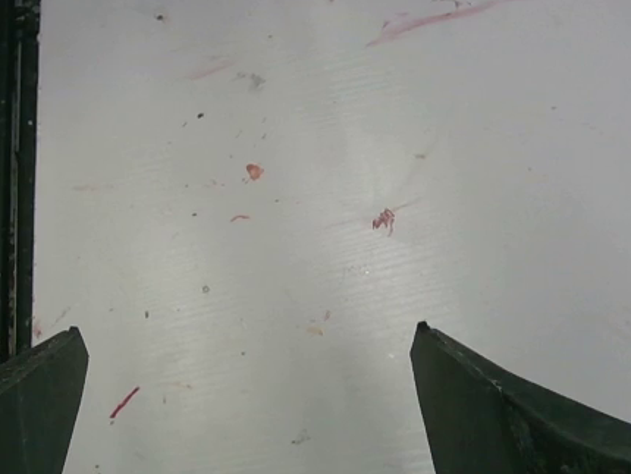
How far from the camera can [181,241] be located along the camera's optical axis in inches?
14.49

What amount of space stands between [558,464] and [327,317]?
262mm

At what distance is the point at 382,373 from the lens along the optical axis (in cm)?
32.0

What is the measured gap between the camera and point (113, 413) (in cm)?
32.6

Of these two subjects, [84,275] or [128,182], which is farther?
[128,182]

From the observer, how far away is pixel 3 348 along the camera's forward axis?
35.2 centimetres

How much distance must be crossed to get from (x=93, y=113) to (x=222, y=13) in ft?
0.41

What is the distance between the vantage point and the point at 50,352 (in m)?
0.12

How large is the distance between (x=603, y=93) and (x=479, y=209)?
114 millimetres

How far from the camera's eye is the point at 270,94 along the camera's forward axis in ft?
1.34

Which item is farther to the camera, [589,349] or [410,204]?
[410,204]

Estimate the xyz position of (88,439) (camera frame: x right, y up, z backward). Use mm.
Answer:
(-132, -118, -320)

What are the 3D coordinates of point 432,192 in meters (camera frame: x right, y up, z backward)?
(0.071, 0.027, -0.363)

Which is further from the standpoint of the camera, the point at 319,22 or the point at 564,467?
the point at 319,22

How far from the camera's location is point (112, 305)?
0.35 m

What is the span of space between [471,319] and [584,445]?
10.19 inches

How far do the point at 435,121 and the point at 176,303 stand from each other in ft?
0.67

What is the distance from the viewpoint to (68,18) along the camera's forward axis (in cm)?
46.6

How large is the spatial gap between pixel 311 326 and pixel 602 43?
0.875 feet

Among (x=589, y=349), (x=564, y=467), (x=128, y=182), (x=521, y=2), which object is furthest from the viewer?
(x=521, y=2)

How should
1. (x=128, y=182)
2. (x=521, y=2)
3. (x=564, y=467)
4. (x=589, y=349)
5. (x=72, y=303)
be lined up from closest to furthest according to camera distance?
(x=564, y=467)
(x=589, y=349)
(x=72, y=303)
(x=128, y=182)
(x=521, y=2)

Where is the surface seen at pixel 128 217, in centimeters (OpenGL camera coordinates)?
(-12.6, 1.3, -38.0)

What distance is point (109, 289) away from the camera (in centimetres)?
35.9
